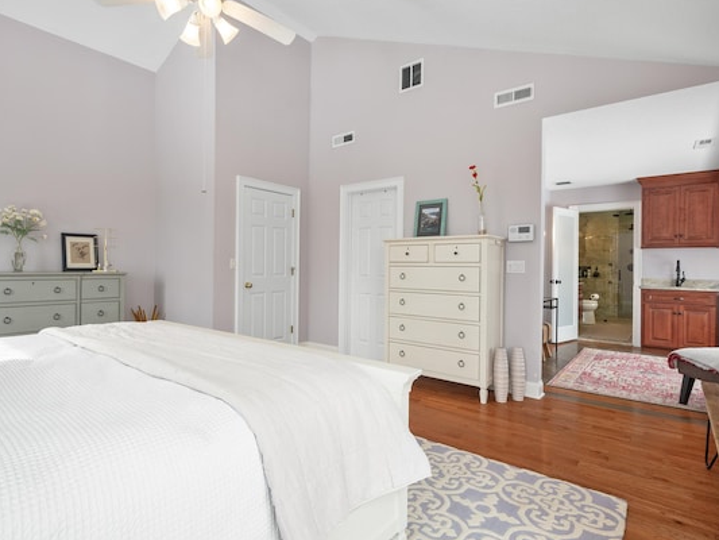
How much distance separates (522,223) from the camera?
3671mm

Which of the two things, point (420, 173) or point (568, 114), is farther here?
point (420, 173)

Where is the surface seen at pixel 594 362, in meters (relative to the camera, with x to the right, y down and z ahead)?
(2.70, 1.07, 5.05)

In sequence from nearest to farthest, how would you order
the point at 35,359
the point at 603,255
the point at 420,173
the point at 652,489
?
the point at 35,359 → the point at 652,489 → the point at 420,173 → the point at 603,255

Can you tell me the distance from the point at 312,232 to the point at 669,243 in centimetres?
484

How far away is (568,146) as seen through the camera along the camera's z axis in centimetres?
466

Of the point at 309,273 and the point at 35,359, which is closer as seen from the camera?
the point at 35,359

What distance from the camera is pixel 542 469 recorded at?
2.39 m

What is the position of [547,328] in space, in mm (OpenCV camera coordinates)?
(2396, 753, 5590)

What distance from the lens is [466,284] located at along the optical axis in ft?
11.4

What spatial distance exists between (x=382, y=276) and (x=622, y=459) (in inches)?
105

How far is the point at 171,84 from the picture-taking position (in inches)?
181

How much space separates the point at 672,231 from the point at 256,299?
5.60 m

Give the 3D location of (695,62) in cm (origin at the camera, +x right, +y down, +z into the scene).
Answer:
(224, -139, 296)

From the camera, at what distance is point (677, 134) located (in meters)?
4.29

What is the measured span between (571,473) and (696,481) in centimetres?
62

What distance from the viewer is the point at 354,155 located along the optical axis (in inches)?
189

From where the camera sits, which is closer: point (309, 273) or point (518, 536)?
point (518, 536)

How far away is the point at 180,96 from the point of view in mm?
4507

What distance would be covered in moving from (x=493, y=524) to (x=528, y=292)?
2.20m

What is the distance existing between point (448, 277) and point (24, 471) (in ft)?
10.3

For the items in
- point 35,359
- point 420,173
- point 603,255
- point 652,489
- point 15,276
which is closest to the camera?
point 35,359

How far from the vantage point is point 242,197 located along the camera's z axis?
4404 mm
